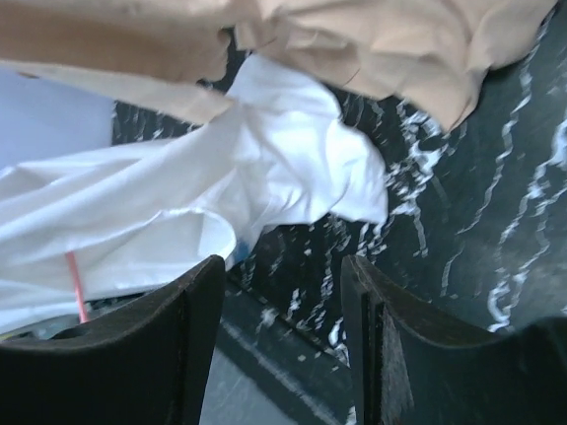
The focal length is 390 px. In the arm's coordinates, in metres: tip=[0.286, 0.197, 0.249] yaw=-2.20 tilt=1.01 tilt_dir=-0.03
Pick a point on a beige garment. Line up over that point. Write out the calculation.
Beige garment: at (133, 40)
Where the gripper would land: (474, 216)
Error right in the picture ≈ -0.166 m
Error up in the picture ≈ 0.125 m
Picture right, in the arm's axes = (cos(yaw), sin(yaw)) = (cos(-2.20), sin(-2.20)) = (-0.589, -0.808)
Picture up, in the arm's axes = (-sin(yaw), cos(yaw)) = (0.808, -0.589)
Move = error right * picture right + error up * picture up = -0.166 * (-0.589, -0.808) + 0.125 * (0.808, -0.589) = (0.199, 0.061) m
Target = tip + move = (0.286, 0.197) + (0.199, 0.061) = (0.485, 0.258) m
Length of the move = sqrt(0.199^2 + 0.061^2) = 0.208 m
Already lined up (within 0.02 m)? 0.208 >= 0.02, so no
